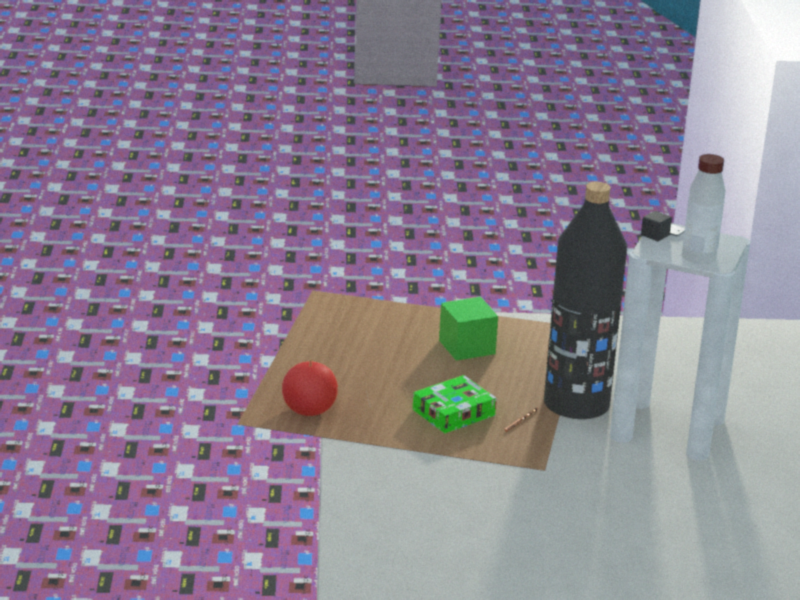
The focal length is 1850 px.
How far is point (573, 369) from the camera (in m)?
2.366
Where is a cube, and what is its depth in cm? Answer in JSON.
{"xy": [656, 226], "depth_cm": 226.9}
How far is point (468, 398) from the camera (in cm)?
237.9
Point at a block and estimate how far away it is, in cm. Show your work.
Location: (468, 328)
Opposite edges: (464, 299), (473, 357)
Size in pixels = √((473 − 464)² + (357 − 299)²) = 59 px
Real size ≈ 8.2 cm
Distance from the camera = focal length × real size / size in pixels = 1850 × 8.2 / 59 = 257.1 cm
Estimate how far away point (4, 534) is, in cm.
365.9
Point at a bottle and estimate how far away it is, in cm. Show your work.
Location: (704, 211)
Opposite edges: (698, 263), (712, 154)
Size in pixels = √((712 − 698)² + (263 − 154)²) = 110 px
Real size ≈ 13.5 cm
Distance from the camera = focal length × real size / size in pixels = 1850 × 13.5 / 110 = 227.0 cm
